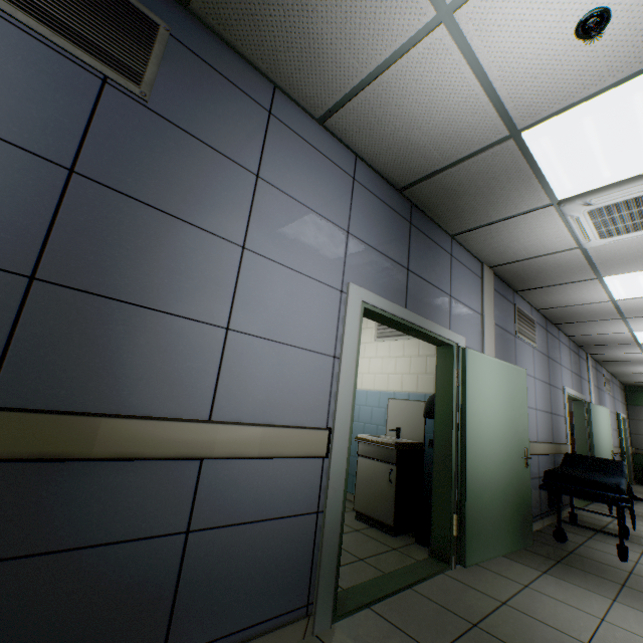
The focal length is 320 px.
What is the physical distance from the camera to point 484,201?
9.84 feet

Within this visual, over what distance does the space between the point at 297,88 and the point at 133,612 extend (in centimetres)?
294

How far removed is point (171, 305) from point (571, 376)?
7.95 m

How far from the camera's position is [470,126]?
226 cm

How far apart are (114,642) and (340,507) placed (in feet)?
4.10

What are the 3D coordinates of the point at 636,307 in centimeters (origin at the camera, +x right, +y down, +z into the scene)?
(483, -21, 493)

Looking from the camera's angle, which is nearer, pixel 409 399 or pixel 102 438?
pixel 102 438

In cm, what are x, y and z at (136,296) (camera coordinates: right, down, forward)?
(-85, -11, 147)

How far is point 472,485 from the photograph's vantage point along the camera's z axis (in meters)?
3.13

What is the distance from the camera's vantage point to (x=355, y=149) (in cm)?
258

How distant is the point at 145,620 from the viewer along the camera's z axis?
1354 mm

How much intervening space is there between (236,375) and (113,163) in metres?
1.16

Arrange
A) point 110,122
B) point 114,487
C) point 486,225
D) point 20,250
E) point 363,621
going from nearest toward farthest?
point 20,250 < point 114,487 < point 110,122 < point 363,621 < point 486,225

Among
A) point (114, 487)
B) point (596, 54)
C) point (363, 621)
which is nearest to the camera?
point (114, 487)

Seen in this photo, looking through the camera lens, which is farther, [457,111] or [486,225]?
[486,225]

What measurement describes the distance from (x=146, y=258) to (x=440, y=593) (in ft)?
10.2

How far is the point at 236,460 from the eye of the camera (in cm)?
170

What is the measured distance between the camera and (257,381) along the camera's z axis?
183 centimetres

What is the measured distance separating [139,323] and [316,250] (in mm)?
1230

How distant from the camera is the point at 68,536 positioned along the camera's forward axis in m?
1.22

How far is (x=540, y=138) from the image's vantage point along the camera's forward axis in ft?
7.49

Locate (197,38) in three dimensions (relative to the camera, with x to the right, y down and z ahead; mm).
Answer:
(-701, -1597, 1815)

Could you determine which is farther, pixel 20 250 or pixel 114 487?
pixel 114 487
